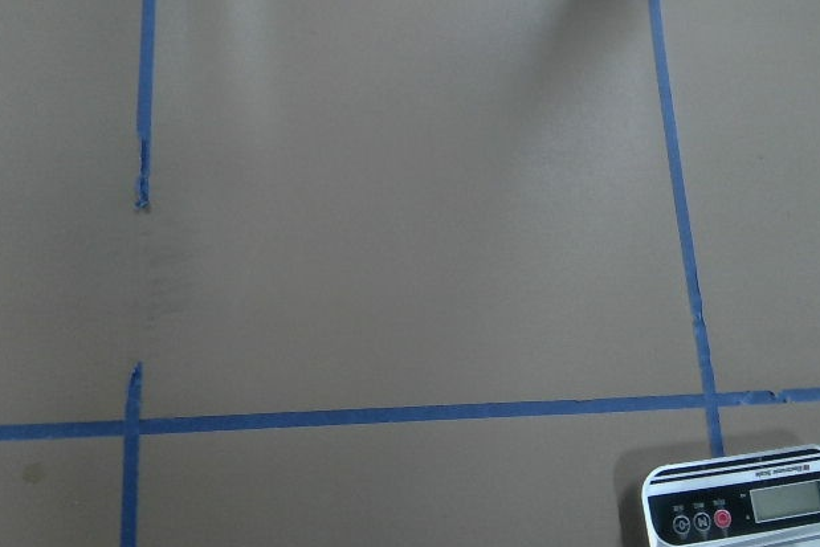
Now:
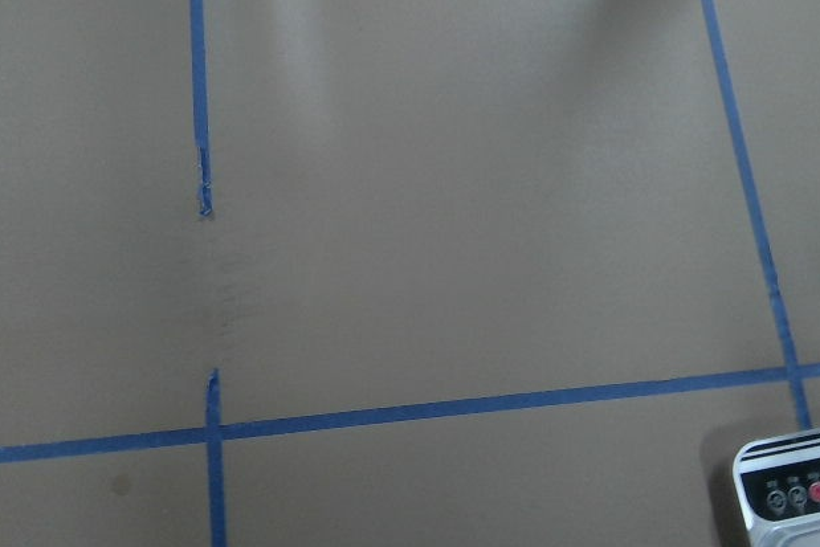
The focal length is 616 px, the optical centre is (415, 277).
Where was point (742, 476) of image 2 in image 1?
[650, 498]
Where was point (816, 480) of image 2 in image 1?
[721, 507]
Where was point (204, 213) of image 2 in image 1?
[140, 206]
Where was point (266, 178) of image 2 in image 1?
[206, 174]
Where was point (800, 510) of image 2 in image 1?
[703, 536]
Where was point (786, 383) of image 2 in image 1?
[702, 410]
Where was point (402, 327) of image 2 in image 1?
[330, 332]
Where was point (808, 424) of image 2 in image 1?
[721, 452]
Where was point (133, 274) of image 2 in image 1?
[62, 262]
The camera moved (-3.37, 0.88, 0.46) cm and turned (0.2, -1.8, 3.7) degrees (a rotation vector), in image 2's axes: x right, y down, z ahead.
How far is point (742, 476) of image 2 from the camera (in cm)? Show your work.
Match in image 1: (650, 498)
Lens distortion: small
With the camera's turn undone = (650, 498) rotated by (-0.2, 1.8, -3.7) degrees = (687, 487)
Shift in x = 687 − 742 = -55 px
Pixels from centre = 687 − 415 = 272 px
Depth = (focal length × move right − pixels from centre × move ahead) ÷ shift = (616 × (-3.37) − 272 × 0.46) ÷ (-55) = (-2075.92 − 125.12) ÷ (-55) = -2201.04 ÷ (-55) = 40.0 cm
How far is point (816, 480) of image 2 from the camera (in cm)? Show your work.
Match in image 1: (721, 507)
Lens distortion: small
With the camera's turn undone = (721, 507) rotated by (-0.2, 1.8, -3.7) degrees = (761, 492)
Shift in x = 761 − 816 = -55 px
Pixels from centre = 761 − 415 = 346 px
Depth = (focal length × move right − pixels from centre × move ahead) ÷ shift = (616 × (-3.37) − 346 × 0.46) ÷ (-55) = (-2075.92 − 159.16) ÷ (-55) = -2235.08 ÷ (-55) = 40.6 cm
